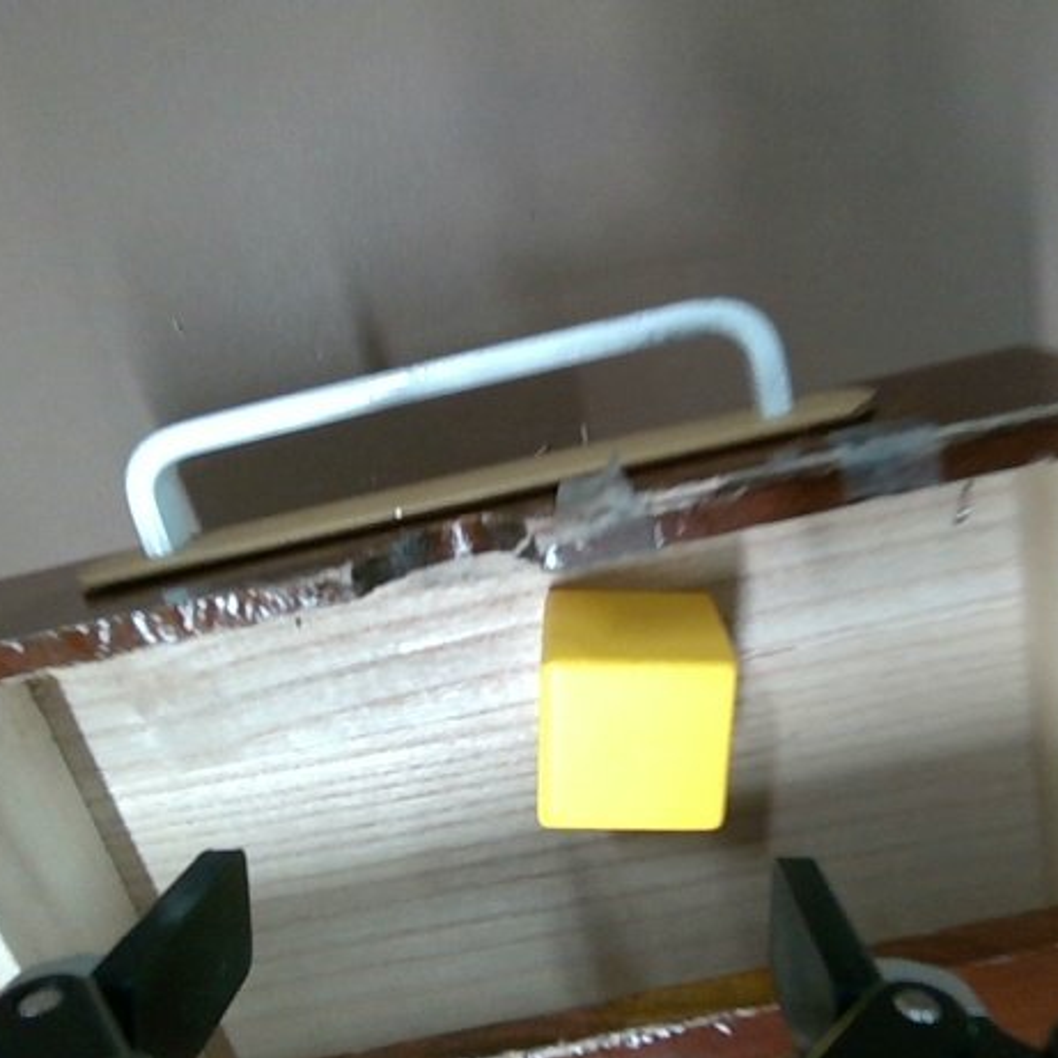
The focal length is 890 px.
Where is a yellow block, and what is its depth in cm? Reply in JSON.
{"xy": [634, 664], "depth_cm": 21.6}
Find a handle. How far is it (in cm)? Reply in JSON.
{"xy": [166, 522], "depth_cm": 22.8}
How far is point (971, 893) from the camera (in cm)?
30.0
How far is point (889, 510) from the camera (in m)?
0.25
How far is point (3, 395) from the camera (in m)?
0.36
